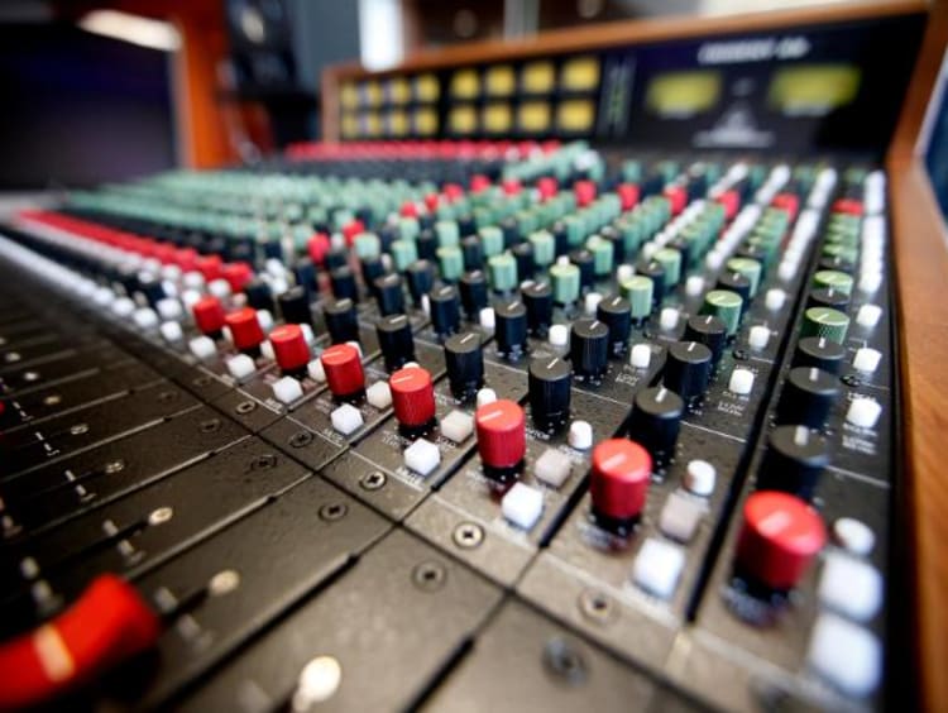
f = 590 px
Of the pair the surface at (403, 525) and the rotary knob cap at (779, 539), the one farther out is the surface at (403, 525).
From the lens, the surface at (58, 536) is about 0.126m away.
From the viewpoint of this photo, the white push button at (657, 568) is 0.104m away.
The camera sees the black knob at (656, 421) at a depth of 0.124m.
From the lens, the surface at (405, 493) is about 0.130m away.
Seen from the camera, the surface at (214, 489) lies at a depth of 0.135m.
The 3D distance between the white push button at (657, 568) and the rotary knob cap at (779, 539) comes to 0.021m.
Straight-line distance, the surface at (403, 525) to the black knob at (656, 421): 0.057m.
